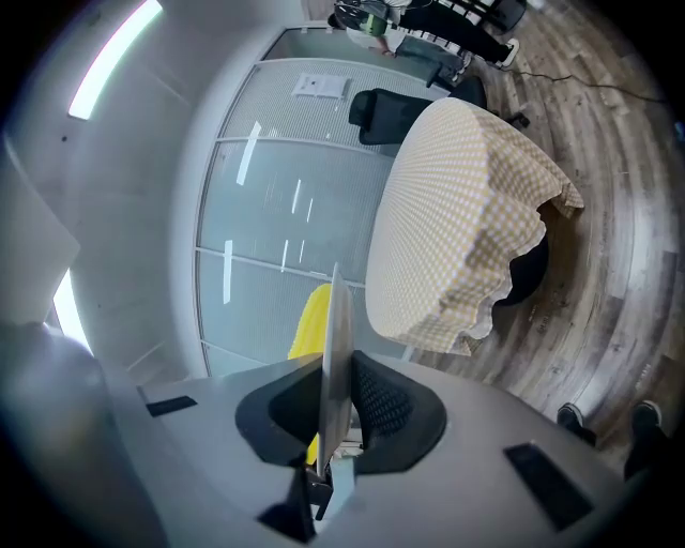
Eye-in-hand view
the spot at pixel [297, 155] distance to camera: 1.127 m
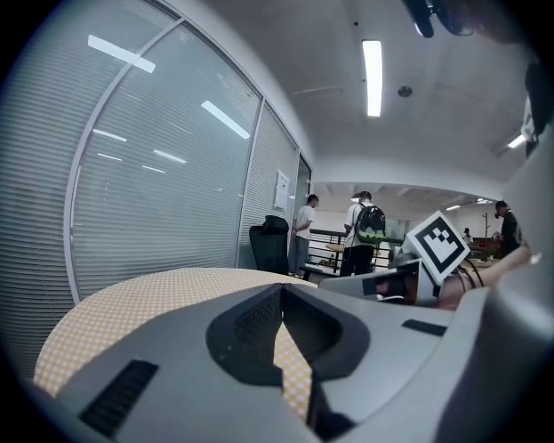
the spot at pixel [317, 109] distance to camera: 2.189 m
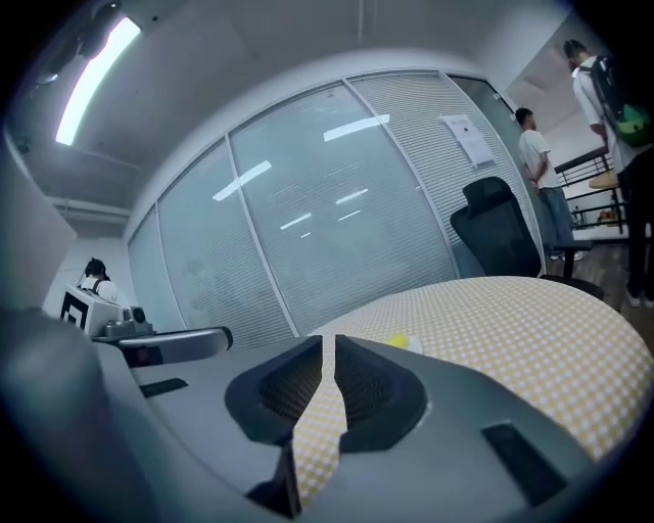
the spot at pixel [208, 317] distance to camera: 1.008 m
